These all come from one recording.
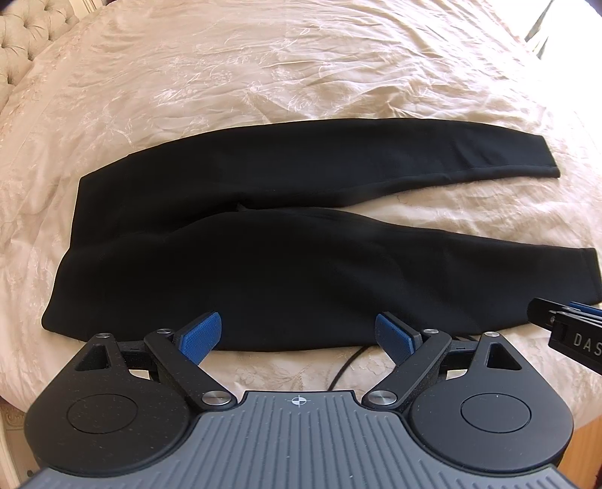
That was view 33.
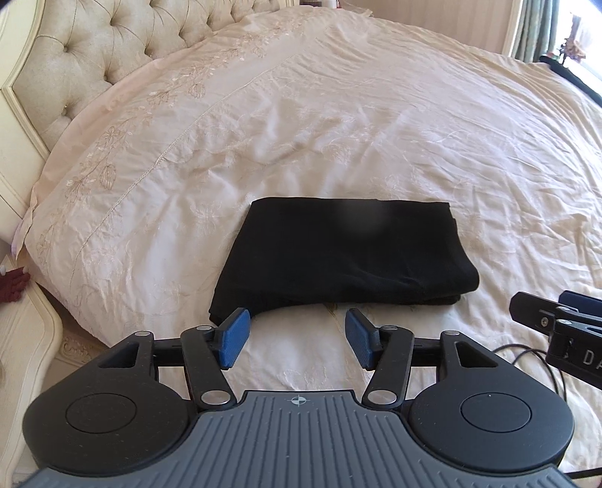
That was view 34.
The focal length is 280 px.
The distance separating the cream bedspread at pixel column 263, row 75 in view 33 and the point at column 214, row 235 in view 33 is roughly 31.3 centimeters.
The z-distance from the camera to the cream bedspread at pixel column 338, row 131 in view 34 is 52.2 centimeters.
